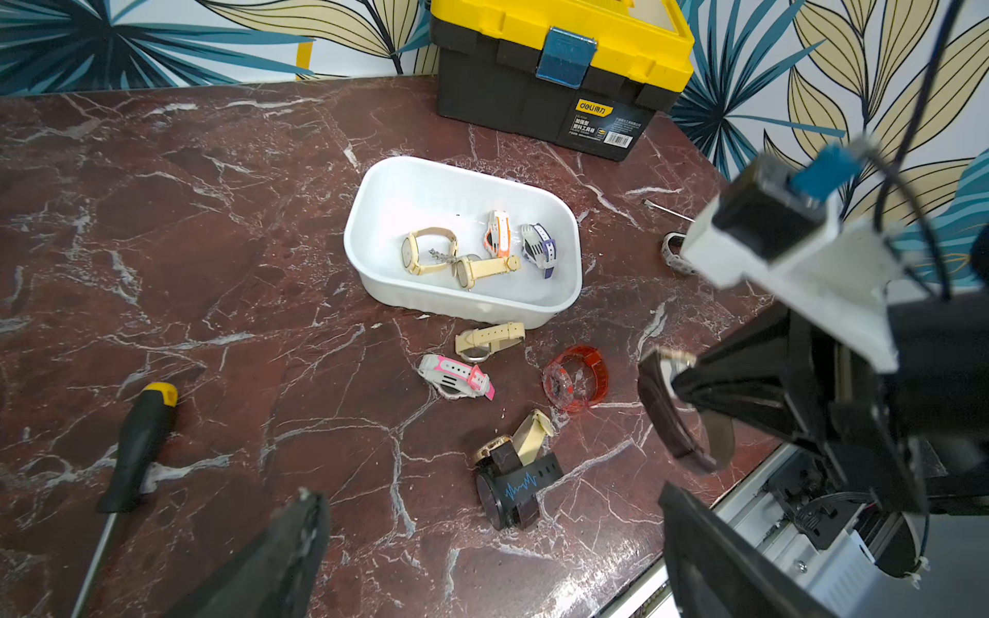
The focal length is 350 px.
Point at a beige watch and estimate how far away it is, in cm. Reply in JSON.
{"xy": [479, 342], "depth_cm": 34.9}
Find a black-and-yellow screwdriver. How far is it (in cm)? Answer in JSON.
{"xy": [149, 421], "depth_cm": 26.3}
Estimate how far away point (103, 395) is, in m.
0.282
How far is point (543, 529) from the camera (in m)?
0.311
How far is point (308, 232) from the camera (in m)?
0.397
